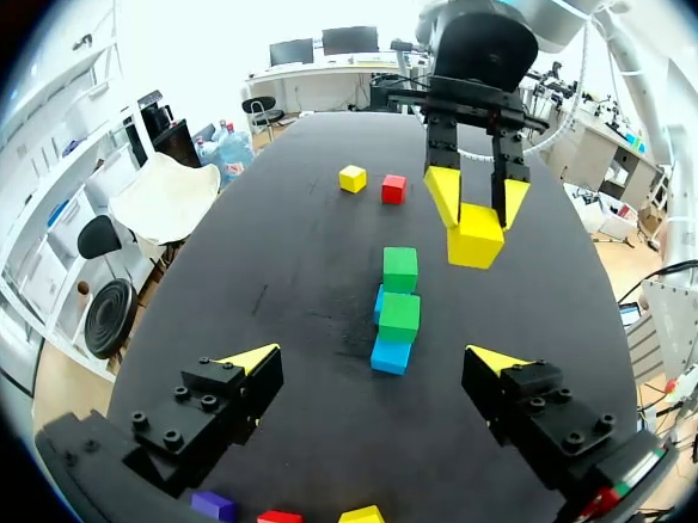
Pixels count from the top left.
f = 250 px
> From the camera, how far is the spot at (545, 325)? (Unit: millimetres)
Somewhere near 218 mm.
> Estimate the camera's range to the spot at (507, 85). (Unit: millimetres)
Roughly 125 mm.
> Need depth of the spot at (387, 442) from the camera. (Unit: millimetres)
I'd estimate 174 mm.
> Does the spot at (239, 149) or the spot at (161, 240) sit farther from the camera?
The spot at (239, 149) is the farther one.
